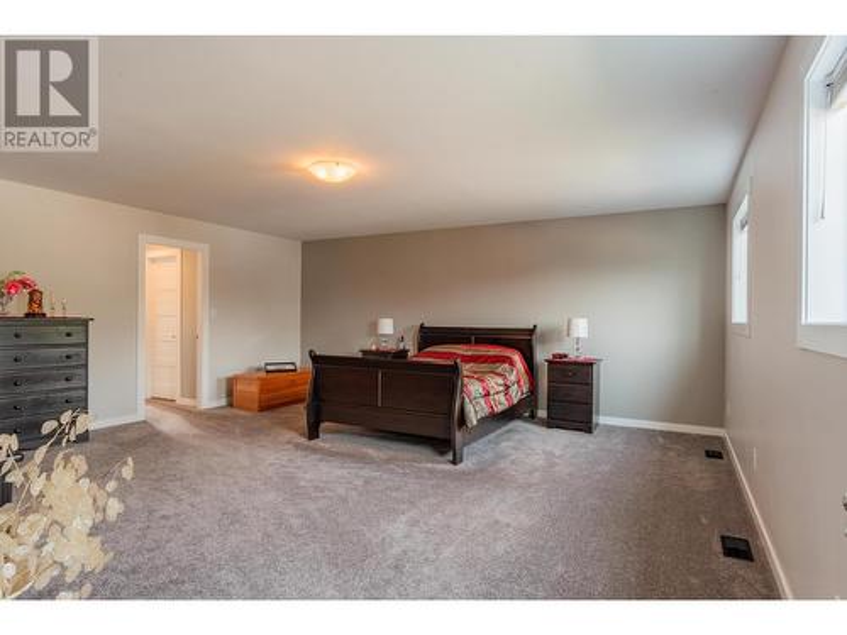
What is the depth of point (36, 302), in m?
4.250
